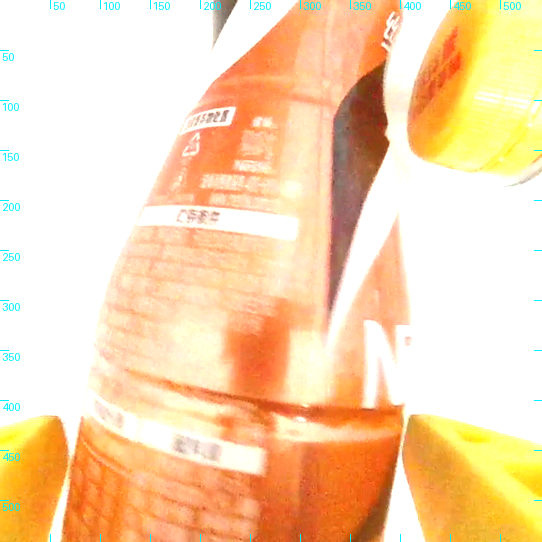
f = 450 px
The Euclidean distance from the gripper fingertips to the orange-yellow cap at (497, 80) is 0.08 m.
